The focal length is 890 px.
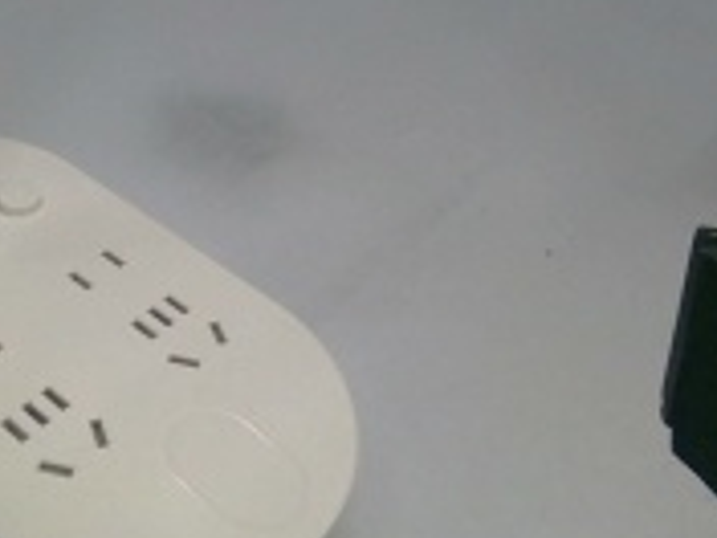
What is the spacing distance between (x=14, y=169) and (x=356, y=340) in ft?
0.390

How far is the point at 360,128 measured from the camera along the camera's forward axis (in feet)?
1.199

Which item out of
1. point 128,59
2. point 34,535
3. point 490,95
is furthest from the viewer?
point 490,95

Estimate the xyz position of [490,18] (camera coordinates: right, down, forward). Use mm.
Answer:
(65, -128, 459)

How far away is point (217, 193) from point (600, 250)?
142mm

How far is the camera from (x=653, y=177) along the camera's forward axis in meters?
0.387

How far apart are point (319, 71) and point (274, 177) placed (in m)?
0.081

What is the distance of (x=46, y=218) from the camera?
0.246 meters

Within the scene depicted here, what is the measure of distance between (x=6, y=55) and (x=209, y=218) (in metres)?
0.126

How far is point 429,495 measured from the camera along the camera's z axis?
9.87 inches

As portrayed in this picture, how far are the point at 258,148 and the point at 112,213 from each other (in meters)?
0.099

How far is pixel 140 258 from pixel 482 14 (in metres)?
0.280

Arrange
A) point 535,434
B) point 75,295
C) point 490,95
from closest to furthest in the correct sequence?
point 75,295 → point 535,434 → point 490,95

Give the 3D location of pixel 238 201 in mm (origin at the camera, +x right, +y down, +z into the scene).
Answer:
(-44, -24, 317)

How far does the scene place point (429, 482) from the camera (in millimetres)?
253

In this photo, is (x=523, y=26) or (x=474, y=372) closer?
(x=474, y=372)

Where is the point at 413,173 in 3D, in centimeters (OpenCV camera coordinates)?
(2.0, -3.8, 35.2)

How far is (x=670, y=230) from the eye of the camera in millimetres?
364

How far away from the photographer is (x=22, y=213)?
0.244 meters

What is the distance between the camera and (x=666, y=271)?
1.129ft

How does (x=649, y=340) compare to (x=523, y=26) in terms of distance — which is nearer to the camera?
(x=649, y=340)

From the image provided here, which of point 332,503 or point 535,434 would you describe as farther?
point 535,434

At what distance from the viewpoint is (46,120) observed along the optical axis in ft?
1.065
